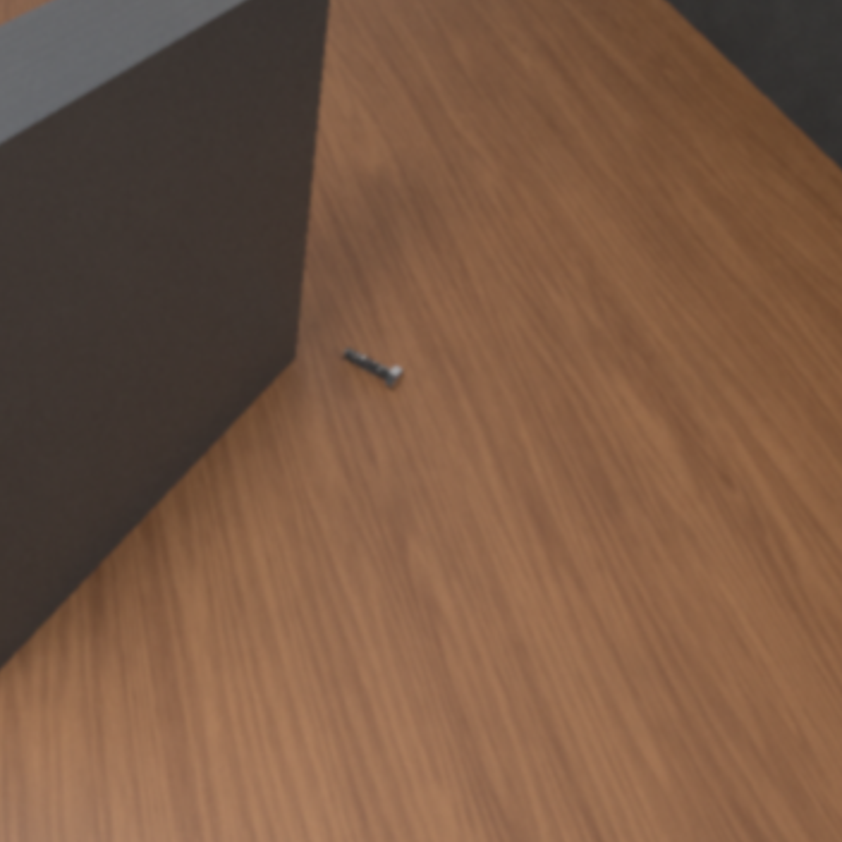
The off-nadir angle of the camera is 45 degrees.
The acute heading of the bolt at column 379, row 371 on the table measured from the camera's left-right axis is 30 degrees.
